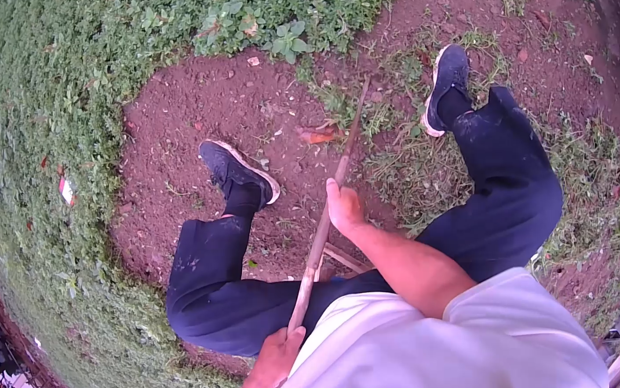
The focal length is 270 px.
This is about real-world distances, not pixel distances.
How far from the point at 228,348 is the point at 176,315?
0.393ft

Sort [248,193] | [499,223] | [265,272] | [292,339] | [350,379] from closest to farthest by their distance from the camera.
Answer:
1. [350,379]
2. [499,223]
3. [292,339]
4. [248,193]
5. [265,272]

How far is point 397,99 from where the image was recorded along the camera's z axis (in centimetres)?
66.0

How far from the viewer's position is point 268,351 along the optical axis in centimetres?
40.5

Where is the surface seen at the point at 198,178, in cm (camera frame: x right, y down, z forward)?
(-36.1, -5.3, 82.3)

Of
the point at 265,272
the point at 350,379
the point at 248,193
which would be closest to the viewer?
the point at 350,379

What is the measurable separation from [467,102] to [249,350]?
743 mm

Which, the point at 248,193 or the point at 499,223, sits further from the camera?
the point at 248,193

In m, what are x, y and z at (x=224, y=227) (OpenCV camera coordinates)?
(-0.200, 0.077, 0.609)

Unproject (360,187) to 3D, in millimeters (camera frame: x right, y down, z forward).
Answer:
(148, -19, 785)

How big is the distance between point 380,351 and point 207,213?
0.752 metres

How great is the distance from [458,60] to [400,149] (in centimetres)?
31.9

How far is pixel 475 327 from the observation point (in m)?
0.180

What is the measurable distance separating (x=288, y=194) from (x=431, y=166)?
428mm

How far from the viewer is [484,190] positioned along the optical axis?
360 mm

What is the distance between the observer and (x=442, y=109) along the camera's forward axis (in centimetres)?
58.8

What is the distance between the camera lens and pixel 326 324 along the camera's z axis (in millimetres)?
394

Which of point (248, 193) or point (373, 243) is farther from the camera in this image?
point (248, 193)

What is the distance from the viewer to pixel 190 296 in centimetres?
44.4

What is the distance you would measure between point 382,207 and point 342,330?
510 mm

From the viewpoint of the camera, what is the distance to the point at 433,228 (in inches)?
18.28

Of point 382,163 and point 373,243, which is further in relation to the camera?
point 382,163

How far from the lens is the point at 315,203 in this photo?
0.809m
